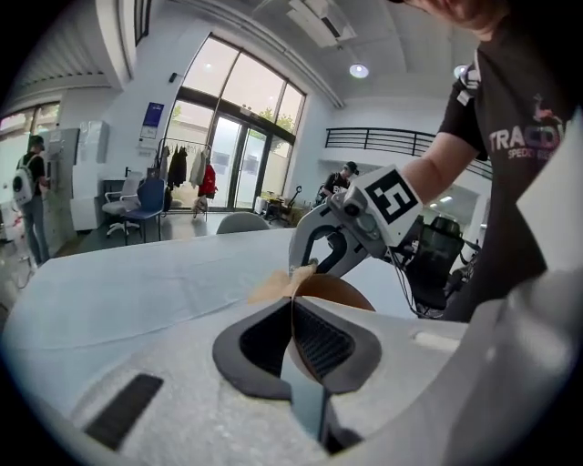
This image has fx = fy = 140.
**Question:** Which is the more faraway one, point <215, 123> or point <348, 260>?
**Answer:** Point <215, 123>

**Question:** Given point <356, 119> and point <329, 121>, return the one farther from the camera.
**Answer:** Point <329, 121>

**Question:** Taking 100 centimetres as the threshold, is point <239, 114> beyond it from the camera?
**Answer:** Yes

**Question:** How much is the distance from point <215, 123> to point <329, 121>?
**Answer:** Approximately 448 centimetres

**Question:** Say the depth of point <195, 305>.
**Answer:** Approximately 20 centimetres

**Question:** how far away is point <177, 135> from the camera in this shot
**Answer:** Approximately 204 centimetres

